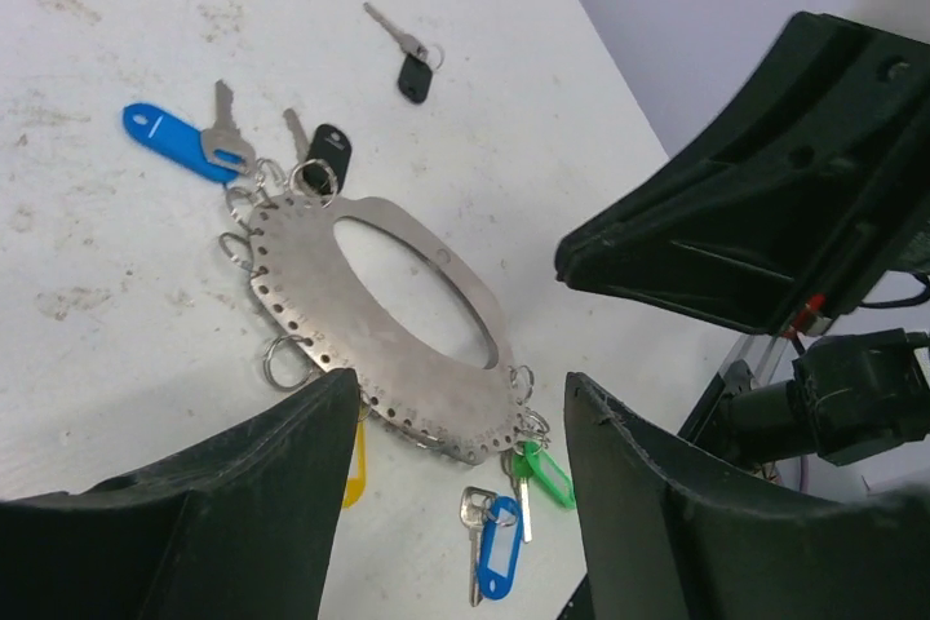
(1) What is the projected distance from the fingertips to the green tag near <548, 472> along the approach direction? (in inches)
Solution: Approx. 2.0 inches.
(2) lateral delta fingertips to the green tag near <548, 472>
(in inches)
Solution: Close to 1.7 inches right.
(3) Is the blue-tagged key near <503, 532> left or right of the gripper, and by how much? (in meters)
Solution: 0.017 meters right.
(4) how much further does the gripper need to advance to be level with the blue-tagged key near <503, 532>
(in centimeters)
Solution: 1.1 centimeters more.
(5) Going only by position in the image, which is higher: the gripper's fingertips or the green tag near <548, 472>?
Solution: The gripper's fingertips are higher in the image.
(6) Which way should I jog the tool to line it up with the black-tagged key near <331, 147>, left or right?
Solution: Confirmed: left.
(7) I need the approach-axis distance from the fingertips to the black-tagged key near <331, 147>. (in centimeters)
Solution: Around 17.5 centimeters forward.
